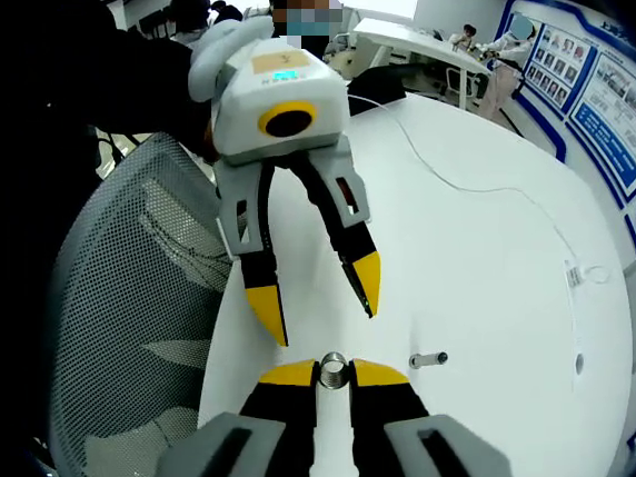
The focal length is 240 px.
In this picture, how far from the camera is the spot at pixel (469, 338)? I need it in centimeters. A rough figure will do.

About 22 centimeters

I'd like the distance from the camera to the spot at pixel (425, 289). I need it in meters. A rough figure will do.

About 0.25 meters

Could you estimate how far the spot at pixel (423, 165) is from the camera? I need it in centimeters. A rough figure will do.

About 37 centimeters

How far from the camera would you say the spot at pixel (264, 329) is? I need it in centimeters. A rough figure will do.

About 23 centimeters

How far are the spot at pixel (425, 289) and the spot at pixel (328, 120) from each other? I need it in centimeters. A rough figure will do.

About 22 centimeters

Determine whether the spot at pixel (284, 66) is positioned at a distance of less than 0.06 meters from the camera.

No

